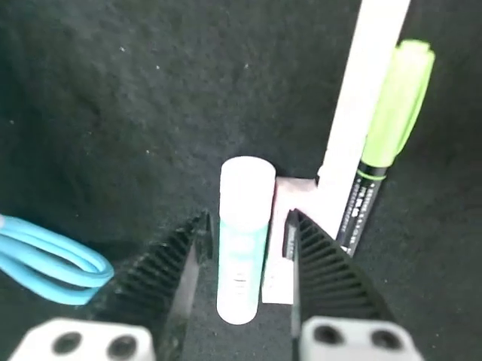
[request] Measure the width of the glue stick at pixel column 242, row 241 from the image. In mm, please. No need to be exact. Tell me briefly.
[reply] Just about 20 millimetres.
